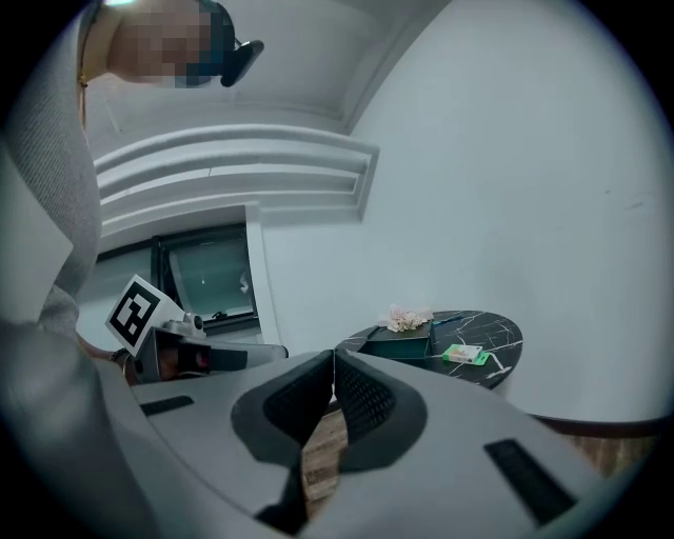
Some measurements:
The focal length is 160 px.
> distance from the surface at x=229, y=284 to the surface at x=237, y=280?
Around 0.091 meters.
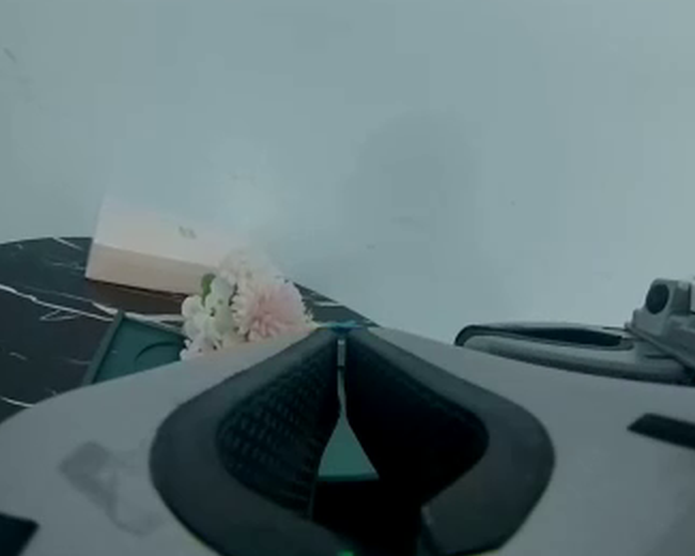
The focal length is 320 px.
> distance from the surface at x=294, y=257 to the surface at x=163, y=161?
Around 0.430 meters.
